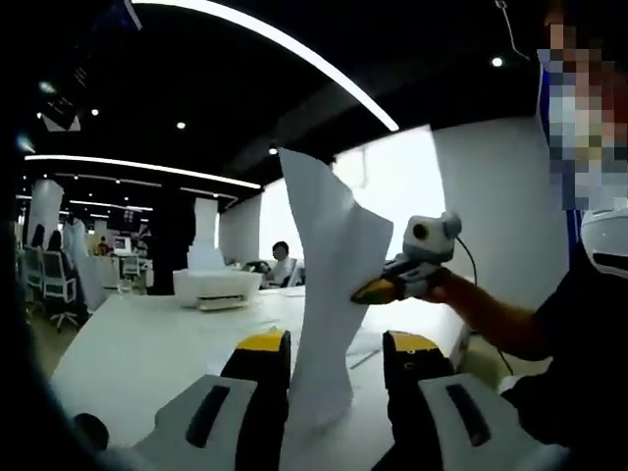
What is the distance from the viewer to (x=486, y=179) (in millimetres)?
1842

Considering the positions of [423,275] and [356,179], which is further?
[356,179]

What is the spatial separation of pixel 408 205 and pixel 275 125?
2176 mm

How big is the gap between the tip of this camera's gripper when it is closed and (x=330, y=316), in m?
0.087

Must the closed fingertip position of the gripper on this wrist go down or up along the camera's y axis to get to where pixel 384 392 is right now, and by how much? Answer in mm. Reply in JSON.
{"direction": "down", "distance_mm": 213}

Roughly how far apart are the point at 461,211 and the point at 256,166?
369.0cm

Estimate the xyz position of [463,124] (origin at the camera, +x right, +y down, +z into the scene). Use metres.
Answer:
(1.705, -1.460, 2.000)

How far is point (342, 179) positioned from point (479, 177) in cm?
206.3

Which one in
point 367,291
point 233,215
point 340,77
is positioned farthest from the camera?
point 233,215

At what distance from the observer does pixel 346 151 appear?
321.4 cm

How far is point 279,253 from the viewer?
2.540 m

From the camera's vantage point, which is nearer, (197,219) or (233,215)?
(197,219)

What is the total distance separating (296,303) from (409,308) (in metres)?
0.531

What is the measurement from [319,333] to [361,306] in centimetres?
6.5

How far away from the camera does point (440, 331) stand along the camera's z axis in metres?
0.514

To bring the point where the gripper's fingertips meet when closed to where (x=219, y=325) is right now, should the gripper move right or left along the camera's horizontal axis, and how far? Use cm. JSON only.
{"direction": "left", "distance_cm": 36.9}

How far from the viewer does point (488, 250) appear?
1.802 metres

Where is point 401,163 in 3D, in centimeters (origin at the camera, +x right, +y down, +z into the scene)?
(94.3, -99.4, 258.8)

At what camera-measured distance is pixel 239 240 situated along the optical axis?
5.529m

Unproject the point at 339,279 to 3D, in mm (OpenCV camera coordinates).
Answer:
(7, 44, 213)

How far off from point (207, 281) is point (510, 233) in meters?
2.626

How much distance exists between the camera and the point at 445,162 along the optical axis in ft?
7.180

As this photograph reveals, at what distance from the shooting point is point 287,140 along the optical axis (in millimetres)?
3049

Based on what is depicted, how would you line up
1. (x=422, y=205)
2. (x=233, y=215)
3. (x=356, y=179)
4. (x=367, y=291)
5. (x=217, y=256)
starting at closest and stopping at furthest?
(x=367, y=291) < (x=217, y=256) < (x=422, y=205) < (x=356, y=179) < (x=233, y=215)

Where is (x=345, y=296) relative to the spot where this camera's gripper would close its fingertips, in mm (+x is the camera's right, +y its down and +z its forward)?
(17, 15, 94)

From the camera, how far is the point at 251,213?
5.209 metres

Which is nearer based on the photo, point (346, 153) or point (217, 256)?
point (217, 256)
